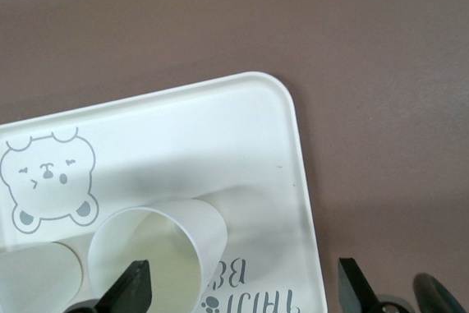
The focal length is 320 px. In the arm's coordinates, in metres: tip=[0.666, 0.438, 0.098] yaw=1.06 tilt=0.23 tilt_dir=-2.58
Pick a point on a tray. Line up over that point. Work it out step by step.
Tray: pixel (206, 139)
Where the gripper would land: (274, 220)
Offset right in the picture ≈ -0.056 m
Offset up in the picture ≈ 0.067 m
Picture right, in the arm's axes = (cos(yaw), sin(yaw)) = (cos(1.06), sin(1.06)) = (0.489, 0.872)
Picture up, in the arm's axes = (-sin(yaw), cos(yaw)) = (-0.872, 0.489)
Move = offset right × picture right + offset up × picture up = -0.056 × (0.489, 0.872) + 0.067 × (-0.872, 0.489) = (-0.086, -0.016) m
New position = tip + move = (0.666, 0.438) + (-0.086, -0.016) = (0.580, 0.422) m
Length of the move = √((-0.086)² + (-0.016)²) = 0.087 m
Lined up before the move (within 0.02 m)? 0.087 ≥ 0.02, so no
